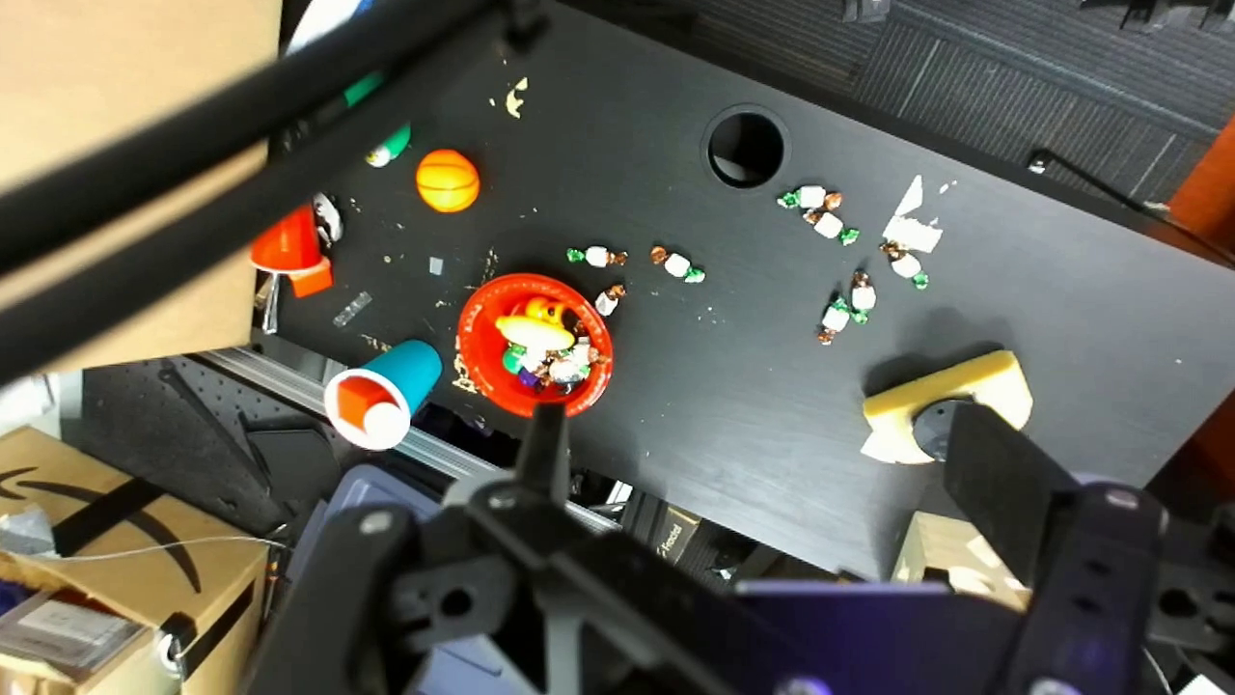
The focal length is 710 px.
Judging by the image, how wide do you think the orange ball is?
1) 0.029 metres
2) 0.043 metres
3) 0.065 metres
4) 0.098 metres
3) 0.065 metres
What's the distance to the orange ball from the camera position?
1) 1.320 metres
2) 0.722 metres
2) 0.722 metres
What's the depth to the yellow sponge?
1) 3.384 metres
2) 1.553 metres
3) 0.713 metres
3) 0.713 metres
How much distance separates the camera from the red bowl?
1) 0.397 metres
2) 0.794 metres
3) 1.589 metres
2) 0.794 metres
